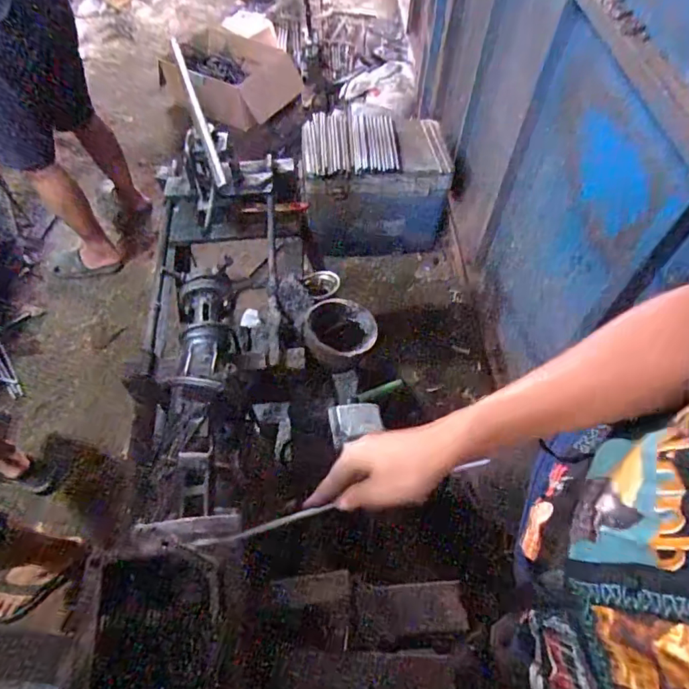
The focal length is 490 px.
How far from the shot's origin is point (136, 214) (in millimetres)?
1949

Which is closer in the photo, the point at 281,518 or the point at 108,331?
the point at 281,518

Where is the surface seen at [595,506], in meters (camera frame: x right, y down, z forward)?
(0.181, 0.117, 0.351)

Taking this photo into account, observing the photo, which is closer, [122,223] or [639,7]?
[639,7]

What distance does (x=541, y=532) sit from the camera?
480mm

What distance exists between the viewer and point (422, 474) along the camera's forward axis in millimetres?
403

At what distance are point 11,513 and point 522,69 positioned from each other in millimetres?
1894

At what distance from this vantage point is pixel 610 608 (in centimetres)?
31.4

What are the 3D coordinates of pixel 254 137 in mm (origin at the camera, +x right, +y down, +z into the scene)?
(-453, -1038, 2431)

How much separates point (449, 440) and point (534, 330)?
108.7cm

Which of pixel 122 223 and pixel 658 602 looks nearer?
pixel 658 602

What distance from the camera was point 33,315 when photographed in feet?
5.758

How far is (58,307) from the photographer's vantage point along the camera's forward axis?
1815mm

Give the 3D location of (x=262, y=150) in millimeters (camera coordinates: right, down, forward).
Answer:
(-409, -964, 2413)

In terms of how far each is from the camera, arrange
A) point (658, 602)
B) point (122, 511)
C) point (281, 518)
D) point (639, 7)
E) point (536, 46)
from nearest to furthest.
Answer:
point (658, 602)
point (281, 518)
point (639, 7)
point (536, 46)
point (122, 511)

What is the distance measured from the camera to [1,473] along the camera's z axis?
1.353 metres

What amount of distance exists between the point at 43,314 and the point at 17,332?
0.360ft

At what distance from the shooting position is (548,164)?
1.044 meters

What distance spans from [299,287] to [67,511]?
1058 mm

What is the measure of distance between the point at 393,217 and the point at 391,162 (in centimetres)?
25.3

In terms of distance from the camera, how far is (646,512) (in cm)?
29.7

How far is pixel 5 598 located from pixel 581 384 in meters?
1.473

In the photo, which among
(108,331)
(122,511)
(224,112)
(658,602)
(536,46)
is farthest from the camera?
(224,112)
